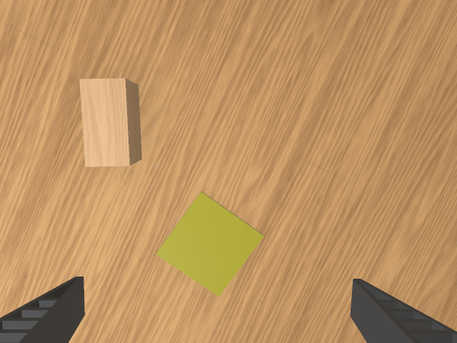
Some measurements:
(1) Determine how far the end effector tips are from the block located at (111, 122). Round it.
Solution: 20 centimeters
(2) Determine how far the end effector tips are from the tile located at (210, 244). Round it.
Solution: 23 centimeters
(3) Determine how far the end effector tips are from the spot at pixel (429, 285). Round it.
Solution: 33 centimeters
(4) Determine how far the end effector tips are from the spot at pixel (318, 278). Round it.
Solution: 27 centimeters
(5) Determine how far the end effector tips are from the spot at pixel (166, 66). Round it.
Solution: 26 centimeters
